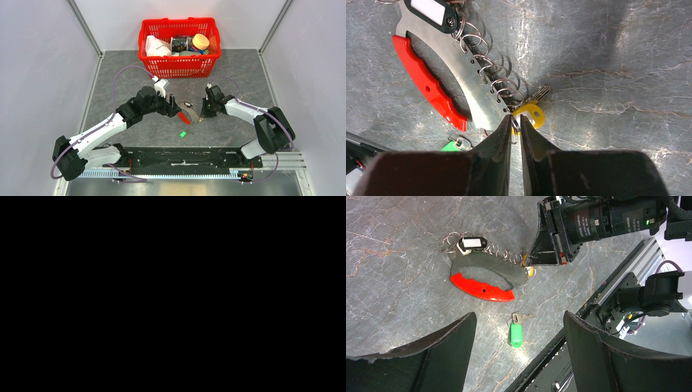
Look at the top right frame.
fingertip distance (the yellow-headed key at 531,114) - 1.5 cm
